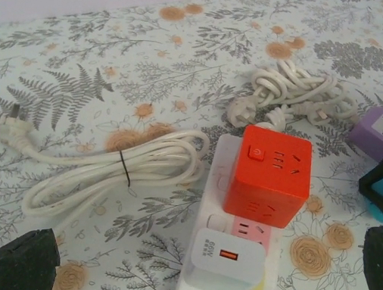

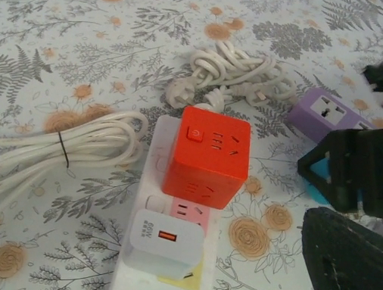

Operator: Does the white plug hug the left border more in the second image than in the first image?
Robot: yes
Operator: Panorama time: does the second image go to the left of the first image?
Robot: no
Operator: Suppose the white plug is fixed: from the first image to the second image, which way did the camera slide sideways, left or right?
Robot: right
